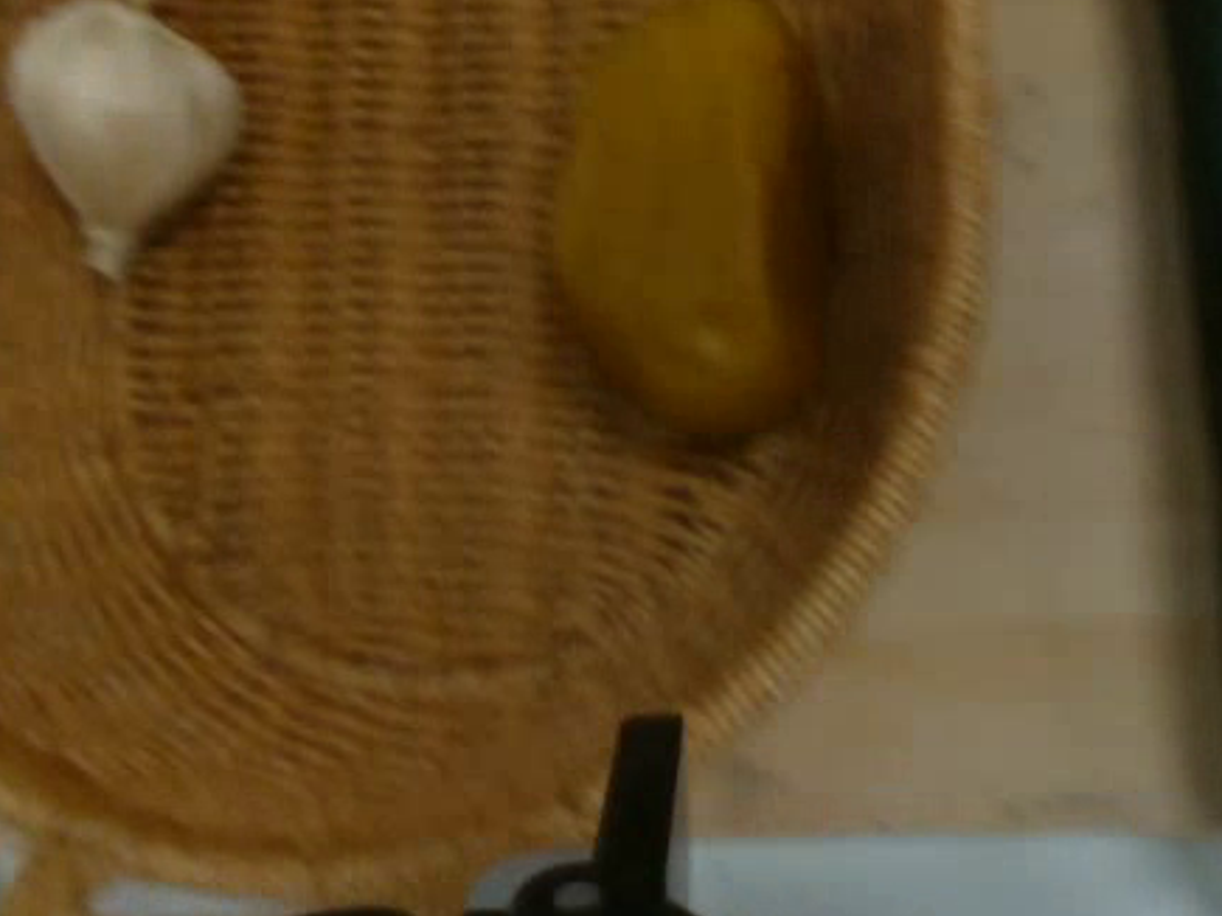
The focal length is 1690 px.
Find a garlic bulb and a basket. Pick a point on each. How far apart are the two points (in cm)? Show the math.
Garlic bulb: at (119, 110), depth ≈ 38.0 cm
Basket: at (386, 653), depth ≈ 38.6 cm
Offset across the image ≈ 13.4 cm
Depth offset = 38.6 − 38.0 = 0.6 cm
Straight-line distance = √(offset across the image² + depth offset²) = √(13.4² + 0.6²) = 13.4 cm
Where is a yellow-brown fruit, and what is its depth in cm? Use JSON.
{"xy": [686, 209], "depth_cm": 34.5}
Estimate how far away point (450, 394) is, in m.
0.399
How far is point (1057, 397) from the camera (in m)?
0.374
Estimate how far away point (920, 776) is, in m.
0.361
